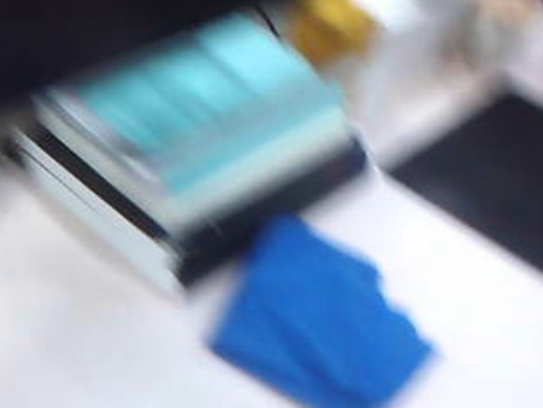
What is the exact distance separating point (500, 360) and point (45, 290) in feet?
1.355

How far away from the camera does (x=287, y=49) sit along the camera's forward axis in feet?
2.790

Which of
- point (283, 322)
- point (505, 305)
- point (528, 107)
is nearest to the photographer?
point (283, 322)

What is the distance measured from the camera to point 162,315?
0.672 metres

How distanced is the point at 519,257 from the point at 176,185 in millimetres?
381

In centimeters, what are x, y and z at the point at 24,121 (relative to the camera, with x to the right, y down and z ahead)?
(-23.7, -7.9, 75.7)

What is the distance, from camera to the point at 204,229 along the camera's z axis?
2.274ft

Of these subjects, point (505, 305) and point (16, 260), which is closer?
point (16, 260)

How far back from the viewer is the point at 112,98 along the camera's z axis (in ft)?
2.371

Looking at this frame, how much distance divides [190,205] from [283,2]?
0.710ft

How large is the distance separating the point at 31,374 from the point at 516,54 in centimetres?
84.8

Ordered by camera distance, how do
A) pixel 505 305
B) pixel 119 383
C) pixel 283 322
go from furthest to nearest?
pixel 505 305, pixel 283 322, pixel 119 383

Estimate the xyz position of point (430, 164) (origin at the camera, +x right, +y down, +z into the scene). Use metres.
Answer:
(0.183, -0.045, 0.914)

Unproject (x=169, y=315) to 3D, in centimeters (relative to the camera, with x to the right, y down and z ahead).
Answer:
(-8.9, 9.8, 67.4)

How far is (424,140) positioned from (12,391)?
0.572 metres

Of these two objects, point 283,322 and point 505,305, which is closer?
point 283,322

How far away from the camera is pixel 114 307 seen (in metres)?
0.668

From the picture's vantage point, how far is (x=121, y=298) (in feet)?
2.225

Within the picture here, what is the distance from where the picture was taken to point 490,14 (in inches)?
42.01

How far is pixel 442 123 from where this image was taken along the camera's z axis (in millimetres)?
988

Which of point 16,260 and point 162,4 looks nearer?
point 162,4

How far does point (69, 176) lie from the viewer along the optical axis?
2.341 ft

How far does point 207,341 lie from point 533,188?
46.3 cm
